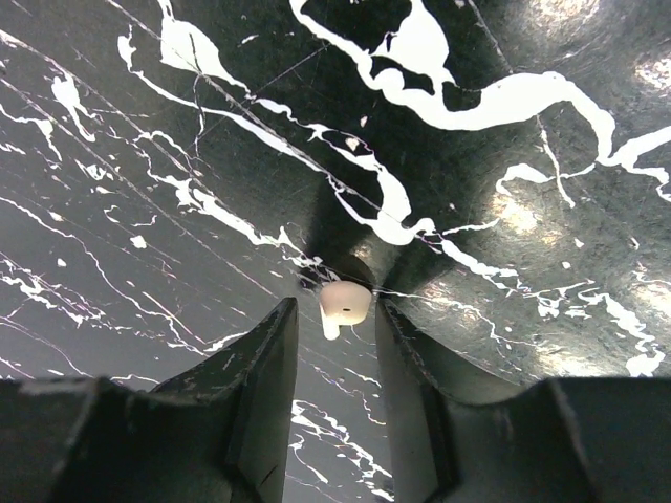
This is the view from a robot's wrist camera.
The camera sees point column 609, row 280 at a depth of 123mm.
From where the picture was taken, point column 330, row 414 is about 201mm away.
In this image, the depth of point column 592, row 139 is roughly 102mm.
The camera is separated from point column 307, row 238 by 140mm.
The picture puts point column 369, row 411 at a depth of 192mm.
